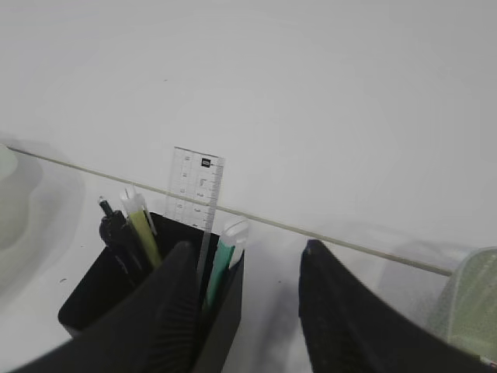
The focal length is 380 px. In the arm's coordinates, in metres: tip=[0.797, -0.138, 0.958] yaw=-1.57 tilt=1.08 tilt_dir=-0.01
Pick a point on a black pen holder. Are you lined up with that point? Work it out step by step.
Black pen holder: at (104, 287)
Where the gripper would land if it went straight down: (235, 369)
Error right in the picture ≈ -0.077 m
Error up in the picture ≈ 0.029 m
Picture right, in the arm's axes = (cos(yaw), sin(yaw)) = (cos(-1.57), sin(-1.57)) = (0.001, -1.000)
Picture up, in the arm's axes = (-sin(yaw), cos(yaw)) = (1.000, 0.001)
Move = error right · picture right + error up · picture up = -0.077 · (0.001, -1.000) + 0.029 · (1.000, 0.001) = (0.029, 0.077) m
Goal = tip + move = (0.797, -0.138) + (0.029, 0.077) = (0.826, -0.061) m
Length of the move = √(0.029² + 0.077²) = 0.082 m
Lined up (within 0.02 m)? 0.082 ≥ 0.02, so no
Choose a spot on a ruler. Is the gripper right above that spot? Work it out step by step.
Ruler: at (196, 178)
Where the gripper would land if it went straight down: (235, 369)
Error right in the picture ≈ -0.026 m
Error up in the picture ≈ 0.075 m
Picture right, in the arm's axes = (cos(yaw), sin(yaw)) = (cos(-1.57), sin(-1.57)) = (0.001, -1.000)
Picture up, in the arm's axes = (-sin(yaw), cos(yaw)) = (1.000, 0.001)
Move = error right · picture right + error up · picture up = -0.026 · (0.001, -1.000) + 0.075 · (1.000, 0.001) = (0.075, 0.026) m
Goal = tip + move = (0.797, -0.138) + (0.075, 0.026) = (0.872, -0.112) m
Length of the move = √(0.075² + 0.026²) = 0.079 m
Lined up (within 0.02 m)? 0.079 ≥ 0.02, so no
